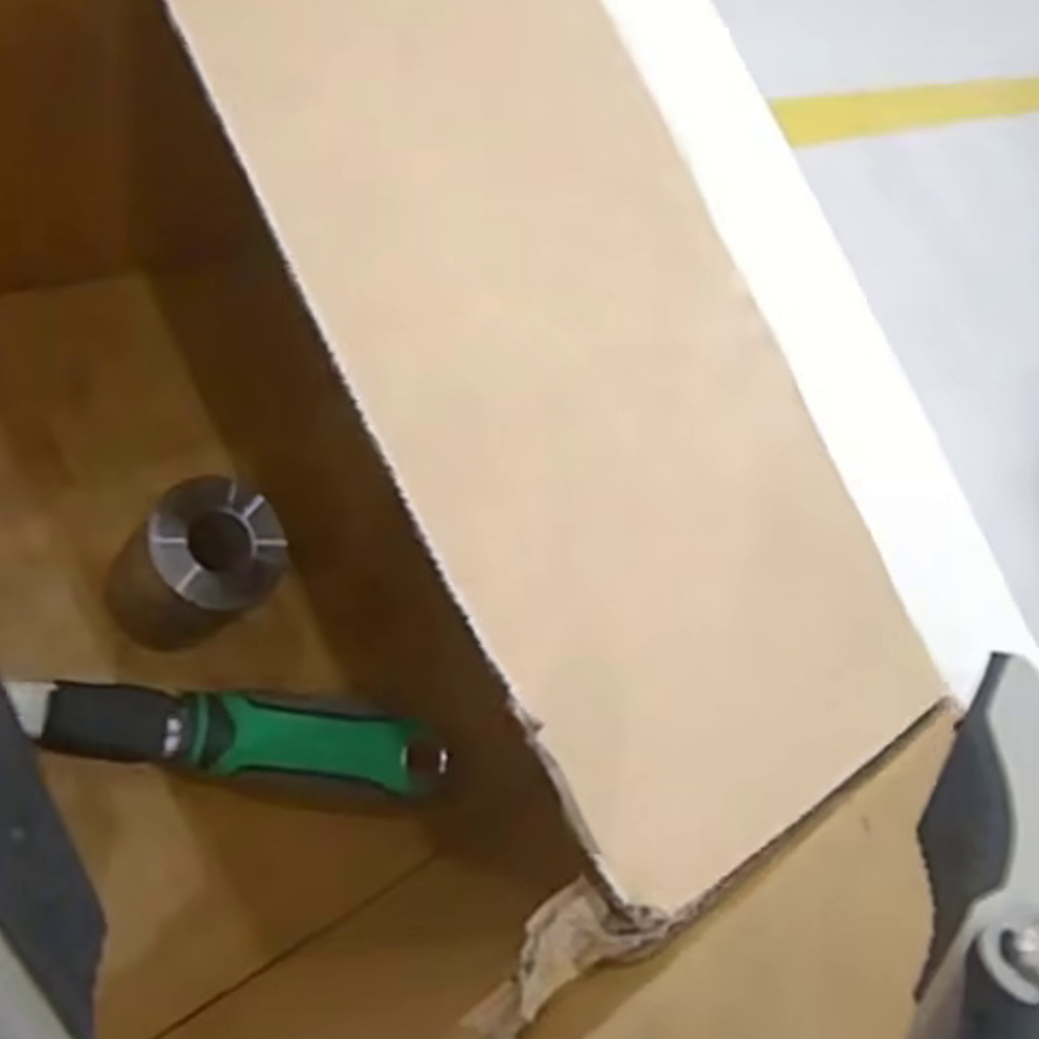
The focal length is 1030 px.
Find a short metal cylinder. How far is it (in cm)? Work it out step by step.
Pixel: (196, 562)
Edge pixels: (154, 502), (234, 622)
Span in pixels = sqrt((234 - 154)^2 + (622 - 502)^2) = 144 px
True span ≈ 3.8 cm
Distance from the camera = focal length * true span / span in pixels = 1030 * 3.8 / 144 = 27.2 cm
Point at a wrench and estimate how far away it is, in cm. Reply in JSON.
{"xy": [244, 743], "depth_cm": 29.5}
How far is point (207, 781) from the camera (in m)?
0.304
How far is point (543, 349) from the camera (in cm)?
22.8
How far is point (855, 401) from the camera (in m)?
0.568
